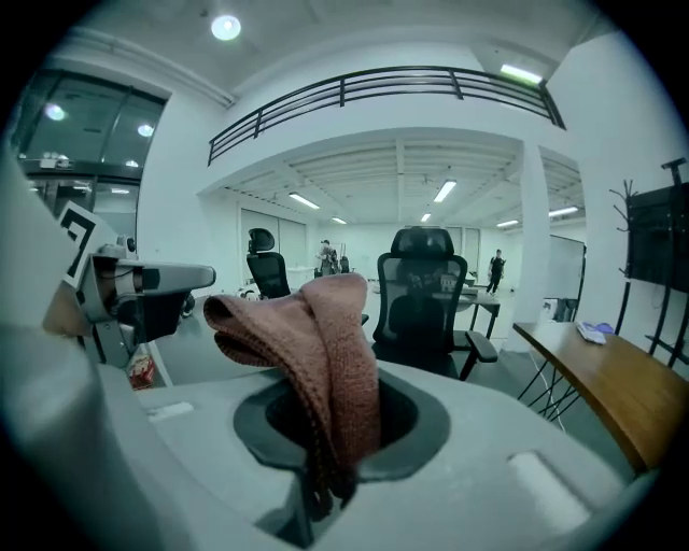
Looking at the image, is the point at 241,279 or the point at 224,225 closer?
the point at 224,225

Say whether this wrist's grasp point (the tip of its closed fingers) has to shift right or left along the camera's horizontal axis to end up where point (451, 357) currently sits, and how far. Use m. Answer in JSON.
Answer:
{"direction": "right", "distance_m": 0.579}

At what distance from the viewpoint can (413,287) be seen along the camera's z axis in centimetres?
88.2

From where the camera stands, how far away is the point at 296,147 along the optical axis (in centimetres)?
161.9

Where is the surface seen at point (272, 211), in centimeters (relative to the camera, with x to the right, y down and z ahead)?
(-224.4, -198.9, 449.0)

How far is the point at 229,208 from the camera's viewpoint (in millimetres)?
3183

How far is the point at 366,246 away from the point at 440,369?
4984mm

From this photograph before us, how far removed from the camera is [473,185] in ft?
8.76

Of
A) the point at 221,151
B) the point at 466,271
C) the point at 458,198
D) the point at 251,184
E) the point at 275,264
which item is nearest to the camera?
the point at 466,271

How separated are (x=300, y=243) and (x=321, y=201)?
2.03 m

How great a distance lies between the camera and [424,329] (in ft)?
2.73

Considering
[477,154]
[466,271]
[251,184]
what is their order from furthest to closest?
1. [251,184]
2. [477,154]
3. [466,271]

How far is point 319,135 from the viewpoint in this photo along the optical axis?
1503 mm

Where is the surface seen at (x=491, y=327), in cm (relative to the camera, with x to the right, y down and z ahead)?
(151.0, 53.0, 133.4)

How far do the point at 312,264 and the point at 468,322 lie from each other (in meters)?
4.76

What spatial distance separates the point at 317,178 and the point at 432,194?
2.73 meters

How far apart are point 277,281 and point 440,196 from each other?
343.5 cm

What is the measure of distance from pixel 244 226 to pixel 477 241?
282.17 inches

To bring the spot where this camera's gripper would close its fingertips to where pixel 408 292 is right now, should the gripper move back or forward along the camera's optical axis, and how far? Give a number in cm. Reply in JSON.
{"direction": "forward", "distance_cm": 78.5}

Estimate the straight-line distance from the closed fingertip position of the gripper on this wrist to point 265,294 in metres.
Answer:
1.41

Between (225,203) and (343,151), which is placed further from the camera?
(225,203)

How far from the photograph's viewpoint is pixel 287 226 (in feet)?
17.02

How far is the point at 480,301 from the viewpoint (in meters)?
1.41

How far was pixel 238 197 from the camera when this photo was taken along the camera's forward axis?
10.845 feet

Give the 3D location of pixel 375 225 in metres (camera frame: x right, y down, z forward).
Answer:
(0.941, -1.729, 5.265)

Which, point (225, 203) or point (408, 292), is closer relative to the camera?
point (408, 292)

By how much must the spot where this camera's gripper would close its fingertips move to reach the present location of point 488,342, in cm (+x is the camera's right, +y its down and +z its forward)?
(56.8, 20.8, 39.5)
